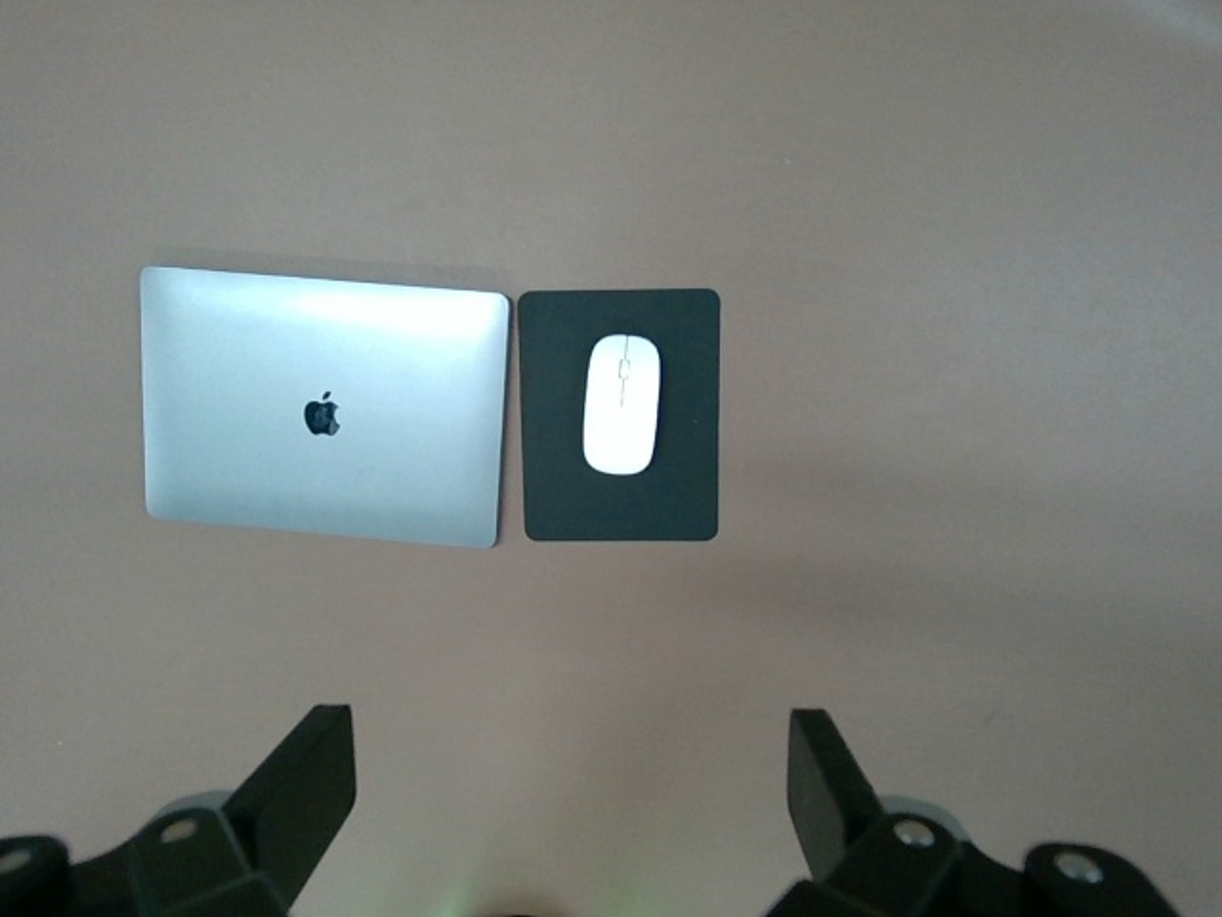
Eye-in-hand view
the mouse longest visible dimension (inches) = 4.5
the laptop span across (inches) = 8.3
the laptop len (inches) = 11.9
